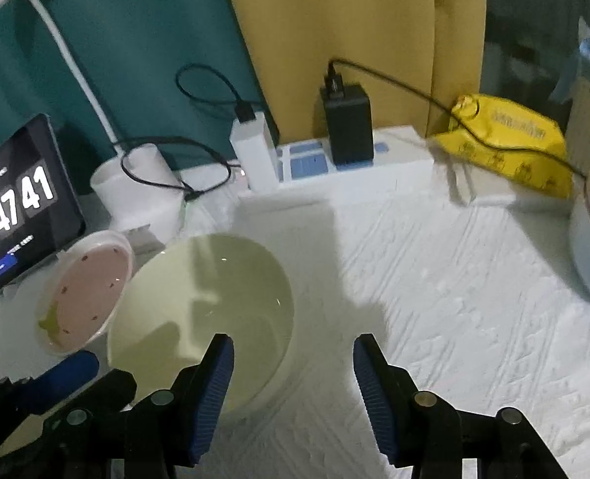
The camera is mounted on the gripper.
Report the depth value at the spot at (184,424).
About 2.6 in.

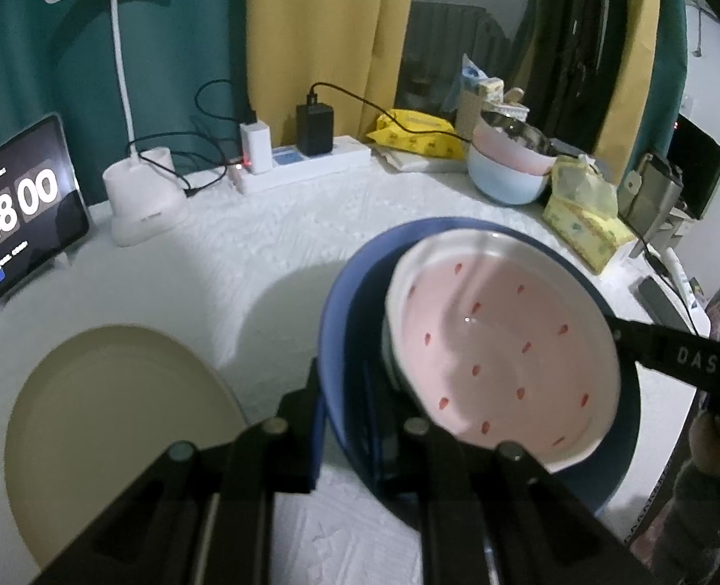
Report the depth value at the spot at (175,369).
About 6.4 in.

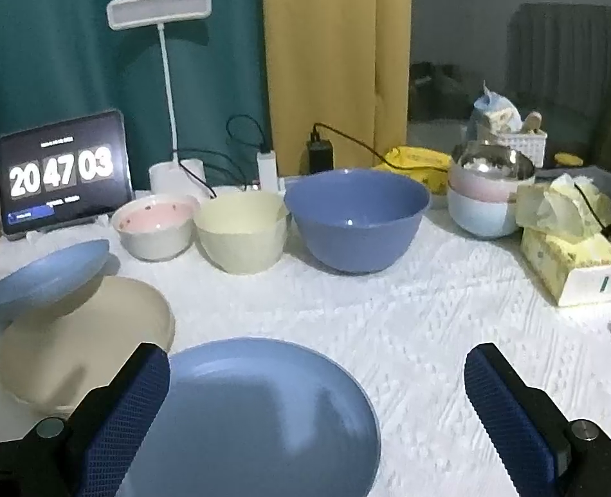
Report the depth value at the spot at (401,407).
About 11.2 in.

